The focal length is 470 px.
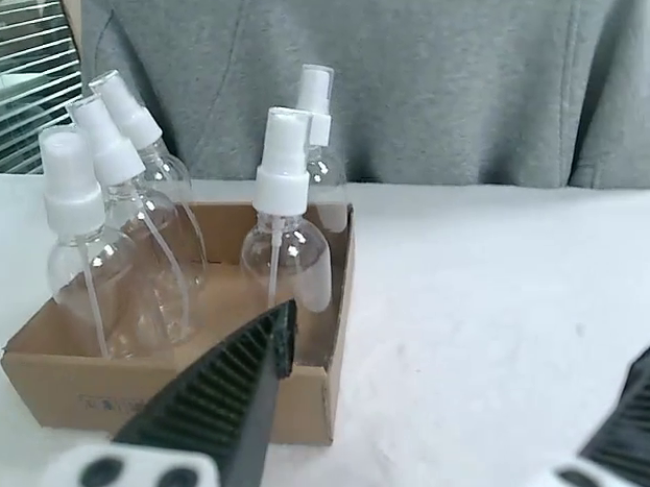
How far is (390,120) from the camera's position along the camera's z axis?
0.446 m

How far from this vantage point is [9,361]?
22.2cm

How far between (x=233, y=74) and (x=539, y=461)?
0.391 meters

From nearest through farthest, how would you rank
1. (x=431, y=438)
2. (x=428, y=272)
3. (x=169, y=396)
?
(x=169, y=396) < (x=431, y=438) < (x=428, y=272)

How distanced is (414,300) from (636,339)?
0.449 ft

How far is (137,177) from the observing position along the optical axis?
0.794 feet

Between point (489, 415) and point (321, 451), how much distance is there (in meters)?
0.089

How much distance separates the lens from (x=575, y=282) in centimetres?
33.7

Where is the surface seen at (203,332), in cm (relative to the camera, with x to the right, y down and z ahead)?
(-7.7, 5.7, 30.3)

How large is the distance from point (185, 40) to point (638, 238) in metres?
0.429

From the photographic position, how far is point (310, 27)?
1.321 feet

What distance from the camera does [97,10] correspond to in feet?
1.434

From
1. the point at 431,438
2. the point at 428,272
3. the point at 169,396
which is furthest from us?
the point at 428,272

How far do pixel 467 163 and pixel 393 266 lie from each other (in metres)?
0.161

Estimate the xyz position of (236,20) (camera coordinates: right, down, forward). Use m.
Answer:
(-0.077, -0.194, 0.412)

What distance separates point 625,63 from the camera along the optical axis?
0.379 metres

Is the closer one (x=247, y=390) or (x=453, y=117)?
(x=247, y=390)

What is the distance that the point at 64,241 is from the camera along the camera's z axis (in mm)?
212

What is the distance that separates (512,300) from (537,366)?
0.061 m

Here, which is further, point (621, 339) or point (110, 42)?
point (110, 42)

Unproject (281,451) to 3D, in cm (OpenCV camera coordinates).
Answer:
(-2.2, 10.3, 23.4)

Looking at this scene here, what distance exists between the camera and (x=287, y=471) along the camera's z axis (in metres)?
0.224

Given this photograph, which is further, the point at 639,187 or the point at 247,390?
the point at 639,187
